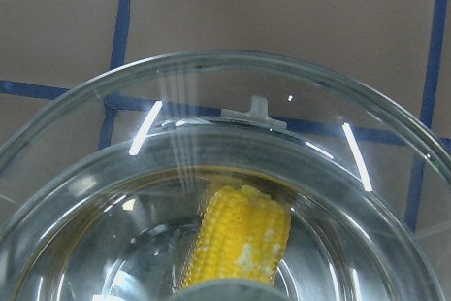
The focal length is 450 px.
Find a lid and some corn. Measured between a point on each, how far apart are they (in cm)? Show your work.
Lid: at (30, 231), depth ≈ 20.6 cm
Corn: at (240, 237), depth ≈ 25.2 cm
Difference across the image ≈ 10.0 cm
Depth difference = 25.2 − 20.6 = 4.6 cm
Distance = √(difference across the image² + depth difference²) = √(10.0² + 4.6²) = 11.0 cm
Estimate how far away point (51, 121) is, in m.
0.19
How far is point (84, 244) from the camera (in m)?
0.26
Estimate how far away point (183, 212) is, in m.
0.28
